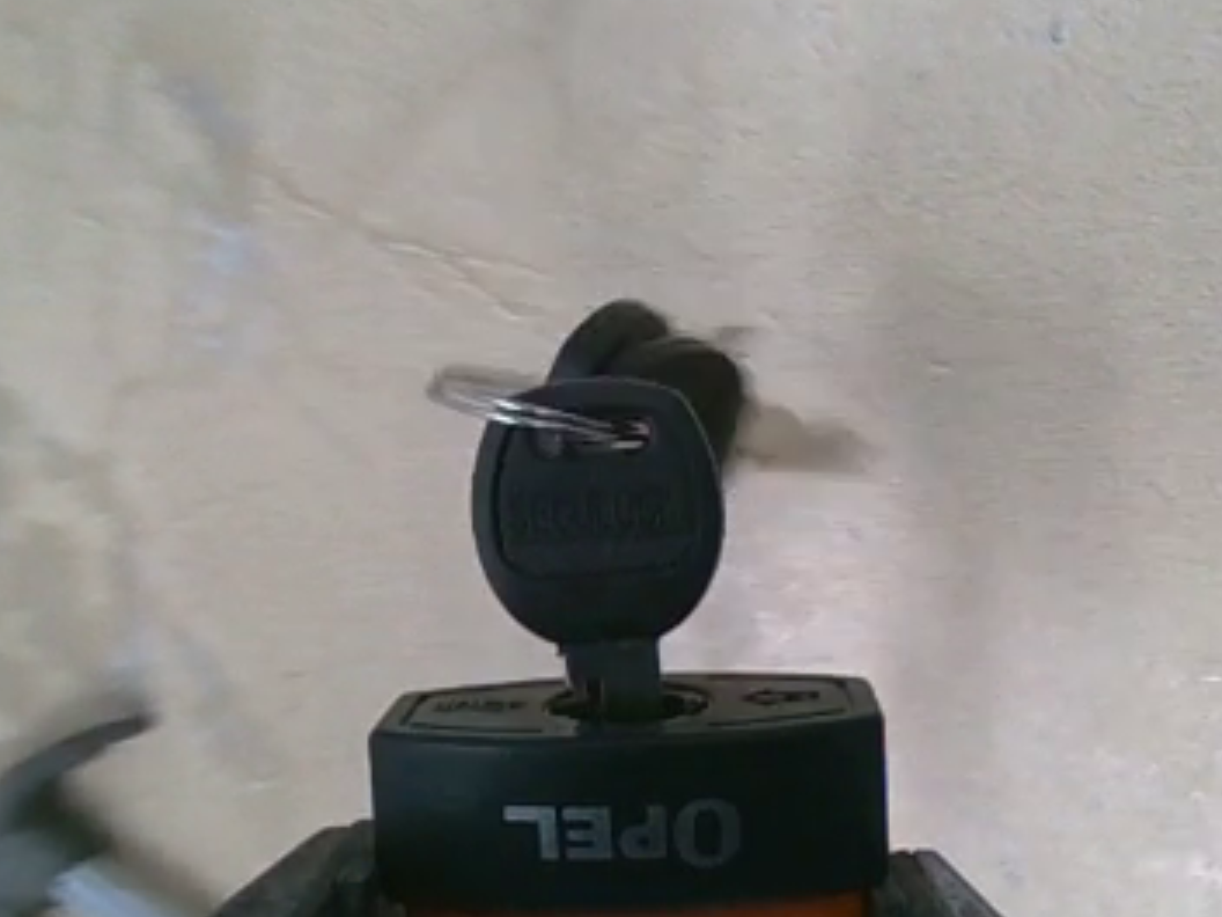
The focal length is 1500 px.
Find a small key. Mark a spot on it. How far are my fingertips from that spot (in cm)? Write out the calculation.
Where the fingertips would meet: at (639, 867), depth: about 14.8 cm
Small key: at (598, 508), depth: about 13.2 cm
Forward = object depth - fingertip depth = 13.2 - 14.8 = -1.6 cm
Right of the fingertips: about -0.3 cm
Down from the fingertips: about -3.4 cm
Distance = sqrt(forward^2 + right^2 + down^2) = sqrt((-1.6)^2 + (-0.3)^2 + (-3.4)^2) = 3.8 cm
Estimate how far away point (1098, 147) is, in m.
0.192
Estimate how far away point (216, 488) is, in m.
0.249
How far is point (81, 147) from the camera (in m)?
0.237
